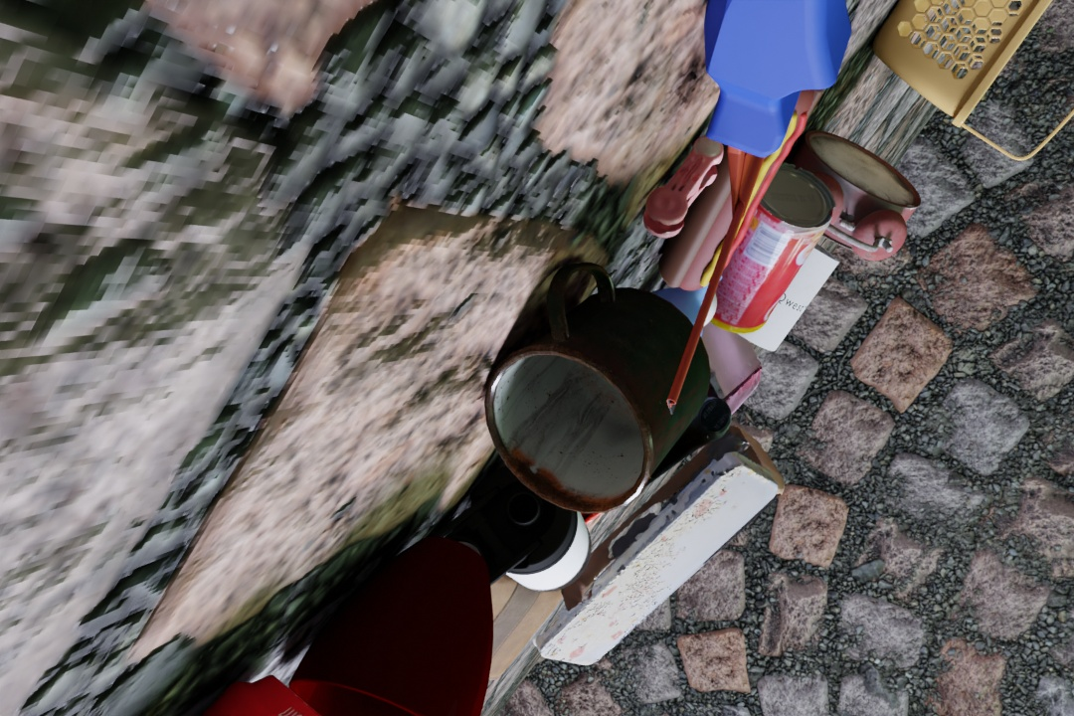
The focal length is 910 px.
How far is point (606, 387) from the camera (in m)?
0.39
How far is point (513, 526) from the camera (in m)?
0.58
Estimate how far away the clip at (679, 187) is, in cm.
45.5
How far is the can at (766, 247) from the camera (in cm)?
69.1
